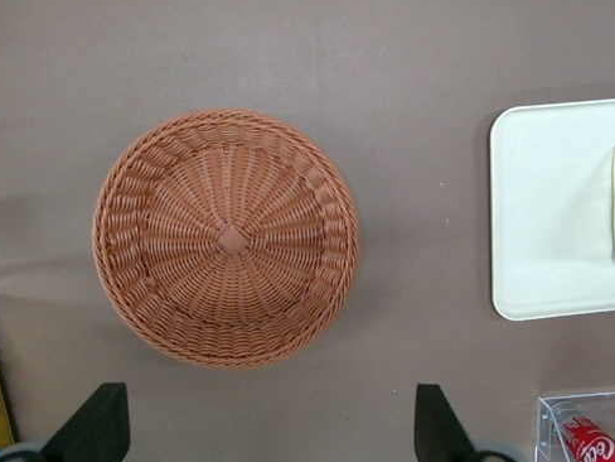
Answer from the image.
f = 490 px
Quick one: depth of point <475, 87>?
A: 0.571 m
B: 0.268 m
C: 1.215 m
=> A
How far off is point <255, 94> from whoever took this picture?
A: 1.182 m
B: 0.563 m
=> B
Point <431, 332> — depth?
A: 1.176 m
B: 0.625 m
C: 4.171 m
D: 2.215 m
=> B
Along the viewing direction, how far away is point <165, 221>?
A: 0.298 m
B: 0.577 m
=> B
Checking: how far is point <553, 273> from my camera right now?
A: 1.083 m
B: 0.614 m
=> B
